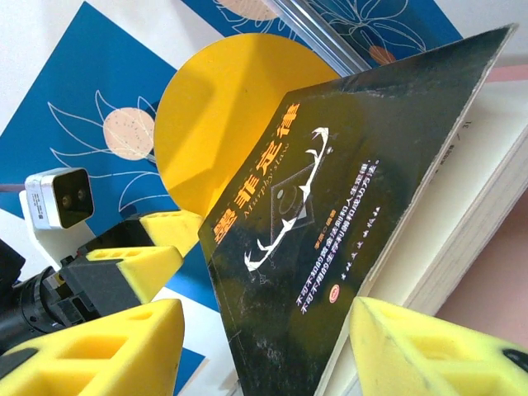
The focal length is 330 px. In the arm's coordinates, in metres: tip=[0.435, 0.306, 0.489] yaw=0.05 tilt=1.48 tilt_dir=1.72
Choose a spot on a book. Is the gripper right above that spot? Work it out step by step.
Book: pixel (301, 231)
Where the gripper would land: (344, 355)
Offset right in the image ≈ -0.009 m
Offset up in the image ≈ 0.069 m
Image right, in the arm's axes = (cos(yaw), sin(yaw)) = (cos(0.05), sin(0.05)) = (0.999, 0.050)
Image up, in the arm's axes = (-sin(yaw), cos(yaw)) = (-0.050, 0.999)
Move = offset right × image right + offset up × image up = -0.009 × (0.999, 0.050) + 0.069 × (-0.050, 0.999) = (-0.012, 0.068) m
New position = tip + move = (0.435, 0.306) + (-0.012, 0.068) = (0.423, 0.374) m
Length of the move = √((-0.012)² + 0.068²) = 0.069 m
Lined up (within 0.02 m)? 0.069 ≥ 0.02, so no
